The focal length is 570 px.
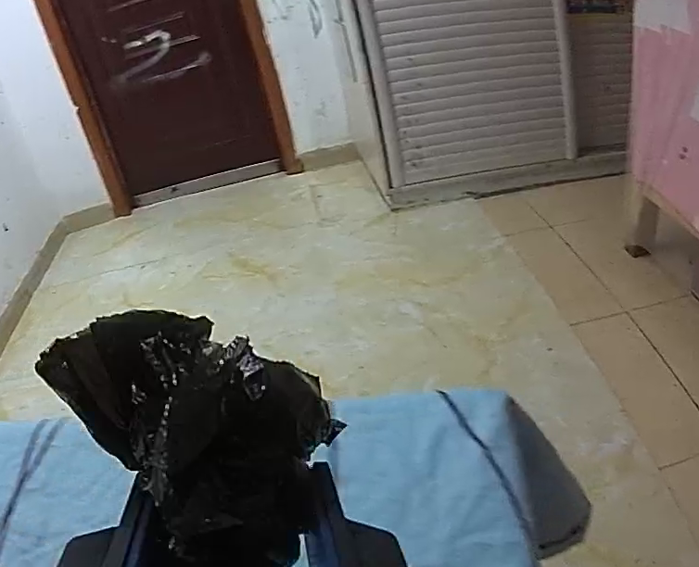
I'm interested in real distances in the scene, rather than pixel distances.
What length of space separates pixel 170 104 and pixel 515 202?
1.535 m

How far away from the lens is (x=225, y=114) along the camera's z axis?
97.26 inches

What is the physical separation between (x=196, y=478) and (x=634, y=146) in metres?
1.735

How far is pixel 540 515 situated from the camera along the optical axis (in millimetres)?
346

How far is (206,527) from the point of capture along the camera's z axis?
96 mm

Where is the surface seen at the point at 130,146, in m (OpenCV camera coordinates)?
(-0.991, -0.658, 2.458)

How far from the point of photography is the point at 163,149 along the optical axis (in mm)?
2500

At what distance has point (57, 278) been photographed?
214.2cm

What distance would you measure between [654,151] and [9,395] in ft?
6.772

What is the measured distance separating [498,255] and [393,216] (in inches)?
18.43

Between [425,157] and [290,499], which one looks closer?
[290,499]

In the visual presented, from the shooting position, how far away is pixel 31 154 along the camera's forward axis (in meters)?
2.312

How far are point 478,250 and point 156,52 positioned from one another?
1.600 meters

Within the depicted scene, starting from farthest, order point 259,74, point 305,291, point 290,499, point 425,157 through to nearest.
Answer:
point 259,74 > point 425,157 > point 305,291 > point 290,499

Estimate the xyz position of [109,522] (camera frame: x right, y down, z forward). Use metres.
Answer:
(-0.106, 0.109, 0.225)

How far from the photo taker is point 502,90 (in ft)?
6.375

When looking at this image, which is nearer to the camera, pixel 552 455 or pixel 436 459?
pixel 436 459

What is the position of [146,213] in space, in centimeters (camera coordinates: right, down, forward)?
(-93.5, -34.0, 252.4)

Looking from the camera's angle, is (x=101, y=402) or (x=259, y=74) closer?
(x=101, y=402)

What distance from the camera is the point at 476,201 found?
2094 millimetres

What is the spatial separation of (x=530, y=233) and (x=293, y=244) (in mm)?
832

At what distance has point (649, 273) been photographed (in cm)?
158.5

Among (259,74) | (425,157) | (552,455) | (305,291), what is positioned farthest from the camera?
(259,74)
